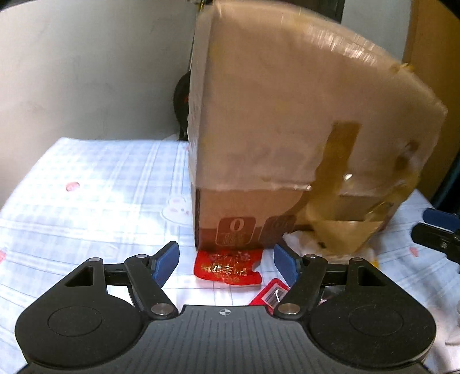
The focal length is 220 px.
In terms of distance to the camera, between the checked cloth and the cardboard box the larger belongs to the checked cloth.
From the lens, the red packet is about 205 mm away.
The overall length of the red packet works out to 62 mm.
